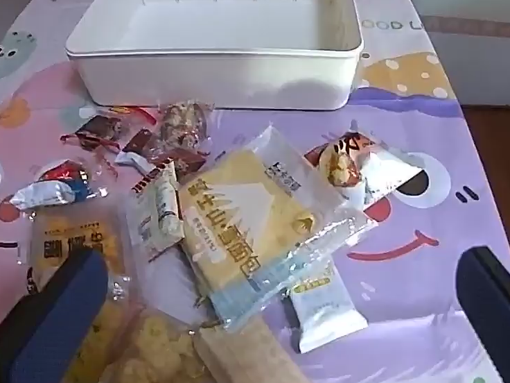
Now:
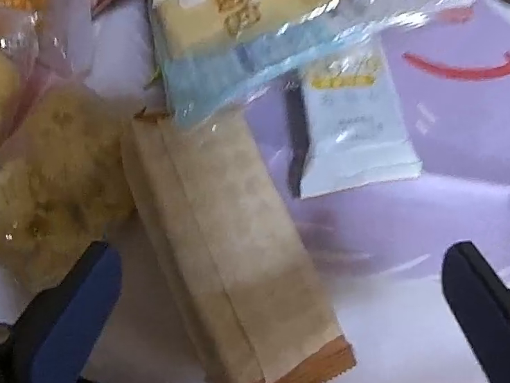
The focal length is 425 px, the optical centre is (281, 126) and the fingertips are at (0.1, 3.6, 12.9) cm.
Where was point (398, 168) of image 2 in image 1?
[353, 326]
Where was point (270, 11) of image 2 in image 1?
[264, 257]
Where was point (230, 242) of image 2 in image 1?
out of view
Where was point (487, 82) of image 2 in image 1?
[405, 255]
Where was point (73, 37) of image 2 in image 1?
[142, 280]
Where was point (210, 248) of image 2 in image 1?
out of view
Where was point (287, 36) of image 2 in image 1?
[276, 269]
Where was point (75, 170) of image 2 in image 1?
[171, 360]
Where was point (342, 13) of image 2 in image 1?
[303, 251]
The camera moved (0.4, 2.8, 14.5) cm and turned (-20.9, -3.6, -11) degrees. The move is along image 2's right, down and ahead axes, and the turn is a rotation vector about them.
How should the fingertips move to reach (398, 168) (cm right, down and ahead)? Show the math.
Same point in image 1: (353, 326)
Lens distortion: significant, but it mostly cancels in the depth
With the camera's turn undone = (353, 326) rotated by (20.9, 3.6, 11) degrees = (350, 171)
Disparity in x = 350 − 398 = -48 px
Pixels from centre = 350 − 281 = 69 px
Depth = (focal length × move right − pixels from centre × move ahead) ÷ disparity = (425 × 0.4 − 69 × 14.5) ÷ (-48) = (170 − 1000.5) ÷ (-48) = -830.5 ÷ (-48) = 17.3 cm
Right of the camera ≈ 4.9 cm
Down from the camera ≈ 1.8 cm
Offset = (right, down, depth) − fingertips = (4.9, 1.8, 17.3) − (0.1, 3.6, 12.9) = (4.8, -1.8, 4.4) cm
Would closing now pinch that exact spot? no
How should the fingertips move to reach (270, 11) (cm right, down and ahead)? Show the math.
Same point in image 1: (264, 257)
Lens distortion: too large to triangulate
Depth by eye ≈ 16.7 cm
Right of the camera ≈ -0.5 cm
Down from the camera ≈ -4.7 cm
Offset = (right, down, depth) − fingertips = (-0.5, -4.7, 16.7) − (0.1, 3.6, 12.9) = (-0.6, -8.3, 3.8) cm
Would closing now pinch that exact spot? no
